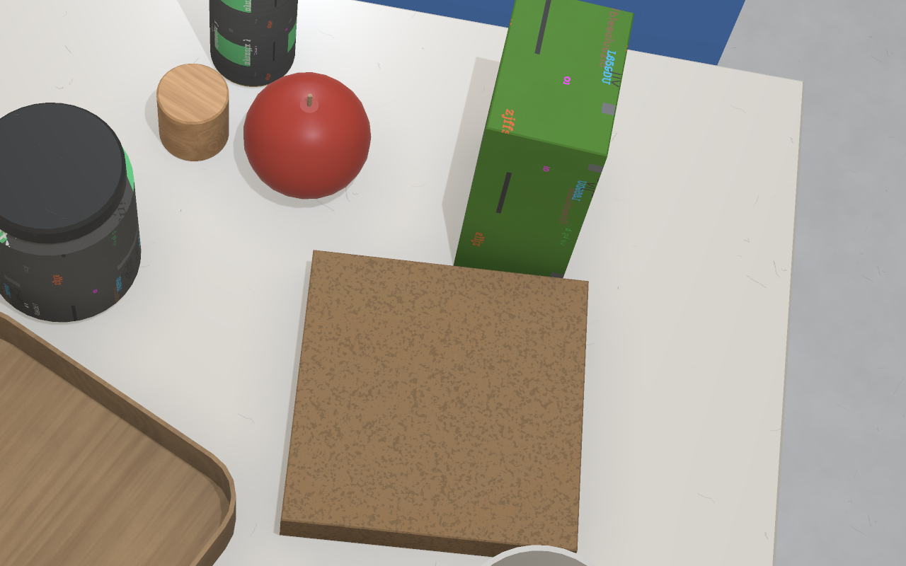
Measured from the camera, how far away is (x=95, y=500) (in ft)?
3.275

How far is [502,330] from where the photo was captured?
104.5 cm

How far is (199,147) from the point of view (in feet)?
3.568

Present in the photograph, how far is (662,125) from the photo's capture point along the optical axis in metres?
1.151

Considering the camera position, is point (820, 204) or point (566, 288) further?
point (820, 204)

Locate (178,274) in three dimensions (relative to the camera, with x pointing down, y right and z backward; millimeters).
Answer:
(-5, -162, -1068)

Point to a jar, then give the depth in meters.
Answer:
(65, 214), 0.955 meters

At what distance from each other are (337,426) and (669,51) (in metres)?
0.714

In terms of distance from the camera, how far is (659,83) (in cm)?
116.5

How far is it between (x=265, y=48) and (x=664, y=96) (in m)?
0.260

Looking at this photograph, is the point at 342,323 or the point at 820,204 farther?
the point at 820,204

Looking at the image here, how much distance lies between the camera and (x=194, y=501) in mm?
1004

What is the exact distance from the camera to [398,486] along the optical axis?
0.996 meters

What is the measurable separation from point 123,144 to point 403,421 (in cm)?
25.3

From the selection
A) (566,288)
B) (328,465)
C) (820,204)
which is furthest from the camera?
(820,204)

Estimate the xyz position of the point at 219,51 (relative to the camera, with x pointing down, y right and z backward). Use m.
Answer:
(-0.142, -0.143, -1.105)

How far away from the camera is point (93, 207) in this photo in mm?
958

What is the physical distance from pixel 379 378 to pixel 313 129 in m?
0.149
